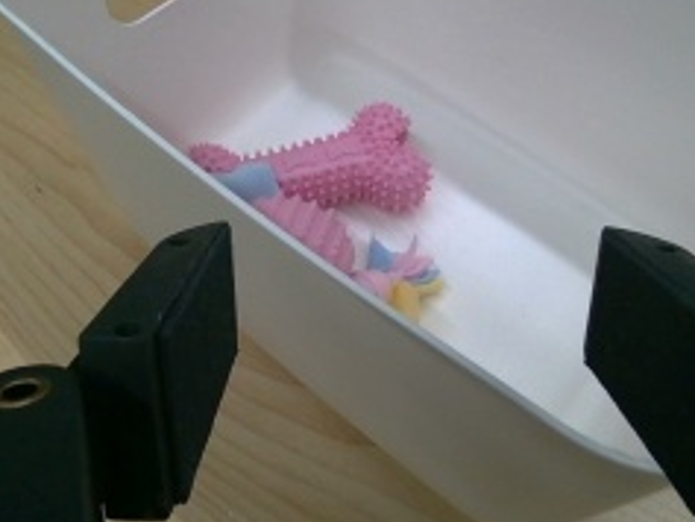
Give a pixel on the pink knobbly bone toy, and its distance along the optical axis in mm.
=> <326, 168>, 292 millimeters
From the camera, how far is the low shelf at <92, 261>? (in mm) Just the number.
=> Not in frame.
